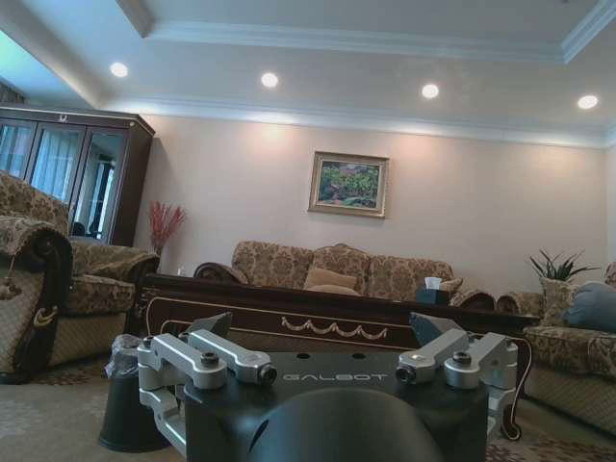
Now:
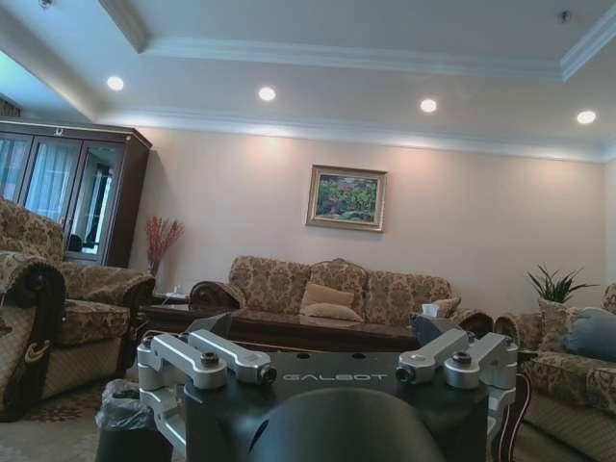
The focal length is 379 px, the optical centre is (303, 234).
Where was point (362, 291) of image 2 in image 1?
[364, 275]
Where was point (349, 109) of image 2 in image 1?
[351, 95]
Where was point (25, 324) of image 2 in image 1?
[34, 289]
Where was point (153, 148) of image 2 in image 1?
[156, 136]
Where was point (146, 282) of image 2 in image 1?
[151, 260]
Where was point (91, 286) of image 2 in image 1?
[97, 263]
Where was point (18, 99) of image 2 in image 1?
[22, 86]
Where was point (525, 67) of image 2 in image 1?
[526, 50]
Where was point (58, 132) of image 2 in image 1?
[62, 118]
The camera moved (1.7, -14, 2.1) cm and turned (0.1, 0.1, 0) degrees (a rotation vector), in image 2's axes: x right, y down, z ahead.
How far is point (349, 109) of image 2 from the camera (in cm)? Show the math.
In image 1: (351, 95)
Lens distortion: small
With the camera's turn undone = (351, 95) rotated by (-0.1, -0.1, 0) degrees = (350, 96)
Shift in y = 96 − 109 = -13 px
Pixels from centre = 96 − 234 = -138 px
Depth = (focal length × move down − pixels from centre × move ahead) ÷ shift = (379 × (-14) − (-138) × 2.1) ÷ (-13) = (-5306 − (-289.8)) ÷ (-13) = -5016.2 ÷ (-13) = 385.9 cm
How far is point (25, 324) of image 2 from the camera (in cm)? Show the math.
In image 1: (34, 289)
Lens distortion: small
With the camera's turn undone = (34, 289) rotated by (-0.1, -0.1, 0) degrees = (33, 290)
Shift in y = 290 − 324 = -34 px
Pixels from centre = 290 − 234 = 56 px
Depth = (focal length × move down − pixels from centre × move ahead) ÷ shift = (379 × (-14) − 56 × 2.1) ÷ (-34) = (-5306 − 117.6) ÷ (-34) = -5423.6 ÷ (-34) = 159.5 cm
